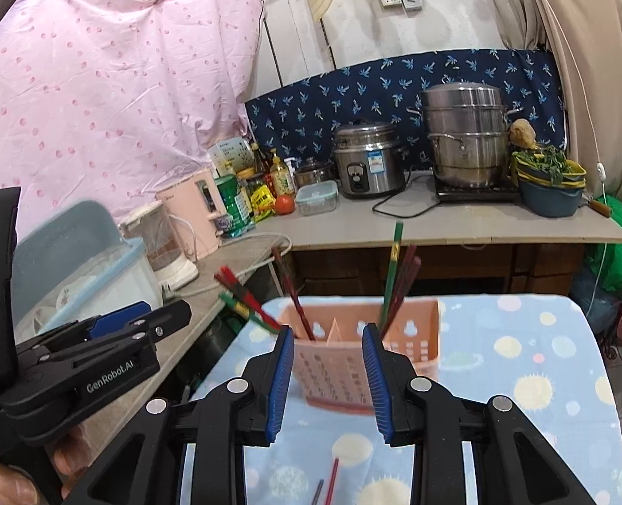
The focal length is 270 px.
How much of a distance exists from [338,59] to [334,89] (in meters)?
0.196

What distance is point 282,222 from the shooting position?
961mm

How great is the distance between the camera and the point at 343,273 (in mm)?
908

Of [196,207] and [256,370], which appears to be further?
[196,207]

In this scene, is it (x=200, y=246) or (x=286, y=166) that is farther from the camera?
(x=286, y=166)

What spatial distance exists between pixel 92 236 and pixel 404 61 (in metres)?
1.204

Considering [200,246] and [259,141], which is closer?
[200,246]

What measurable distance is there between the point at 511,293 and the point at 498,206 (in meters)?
0.293

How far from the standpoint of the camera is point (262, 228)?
96.0cm

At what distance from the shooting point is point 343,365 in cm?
27.7

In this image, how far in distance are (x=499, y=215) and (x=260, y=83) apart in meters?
1.248

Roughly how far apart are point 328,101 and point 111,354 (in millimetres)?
1225

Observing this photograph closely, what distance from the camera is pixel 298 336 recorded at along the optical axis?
0.349m

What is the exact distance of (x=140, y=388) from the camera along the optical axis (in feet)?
1.186

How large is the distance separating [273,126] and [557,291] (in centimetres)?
138.5

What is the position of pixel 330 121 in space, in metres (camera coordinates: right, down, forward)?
(0.078, -0.588, 1.129)

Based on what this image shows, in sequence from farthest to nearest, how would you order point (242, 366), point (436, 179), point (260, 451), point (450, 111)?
point (436, 179) > point (450, 111) > point (242, 366) > point (260, 451)

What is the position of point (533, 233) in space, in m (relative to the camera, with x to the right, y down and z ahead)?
(0.548, -0.056, 0.516)

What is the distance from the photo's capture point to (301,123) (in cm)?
118.6

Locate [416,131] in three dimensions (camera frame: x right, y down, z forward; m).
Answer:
(0.434, -0.518, 1.021)

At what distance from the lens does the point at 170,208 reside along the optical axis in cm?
70.7

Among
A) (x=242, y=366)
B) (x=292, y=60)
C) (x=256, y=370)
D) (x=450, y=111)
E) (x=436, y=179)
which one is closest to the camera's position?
(x=256, y=370)

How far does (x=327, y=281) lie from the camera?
0.946 meters
